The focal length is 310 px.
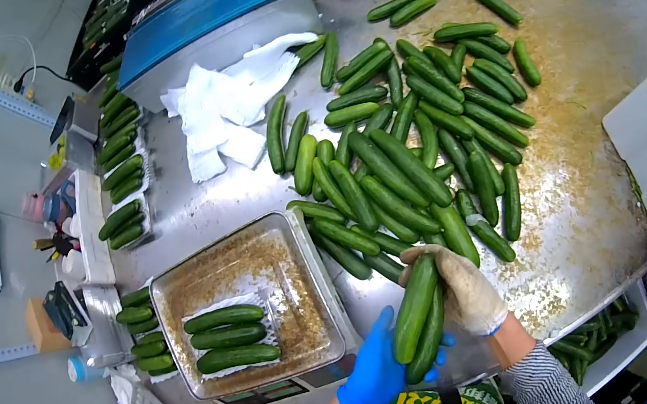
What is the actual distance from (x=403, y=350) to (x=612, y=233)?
19.49 inches

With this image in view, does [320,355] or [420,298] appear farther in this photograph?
[320,355]

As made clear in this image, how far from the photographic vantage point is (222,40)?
58.4 centimetres

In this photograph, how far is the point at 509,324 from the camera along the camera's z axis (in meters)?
0.311

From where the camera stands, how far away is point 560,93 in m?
0.486

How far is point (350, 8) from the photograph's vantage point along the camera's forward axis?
65.7cm

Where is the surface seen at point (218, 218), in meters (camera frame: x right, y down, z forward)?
(-0.225, 0.035, 0.635)

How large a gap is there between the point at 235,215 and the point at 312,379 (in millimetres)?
346

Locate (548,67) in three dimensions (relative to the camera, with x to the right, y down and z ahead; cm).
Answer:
(47.4, -30.4, 50.2)

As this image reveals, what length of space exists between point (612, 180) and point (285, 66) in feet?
2.410

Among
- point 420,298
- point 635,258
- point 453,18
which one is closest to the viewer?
point 420,298

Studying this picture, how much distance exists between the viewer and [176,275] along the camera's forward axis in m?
0.508

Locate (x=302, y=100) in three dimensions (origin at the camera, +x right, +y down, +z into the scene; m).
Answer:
(-0.050, -0.212, 0.635)

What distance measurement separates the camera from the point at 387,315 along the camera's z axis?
33.1 cm

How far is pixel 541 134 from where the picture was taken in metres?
0.485

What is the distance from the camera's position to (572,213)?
17.51 inches

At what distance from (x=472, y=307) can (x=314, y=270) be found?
9.29 inches

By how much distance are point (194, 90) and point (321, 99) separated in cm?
28.8

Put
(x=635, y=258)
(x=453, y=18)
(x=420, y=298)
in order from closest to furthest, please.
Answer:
(x=420, y=298), (x=635, y=258), (x=453, y=18)

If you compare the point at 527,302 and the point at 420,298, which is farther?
the point at 527,302

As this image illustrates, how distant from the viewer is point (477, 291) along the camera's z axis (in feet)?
1.003

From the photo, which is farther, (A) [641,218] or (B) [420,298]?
(A) [641,218]

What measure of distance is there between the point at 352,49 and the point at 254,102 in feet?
0.786
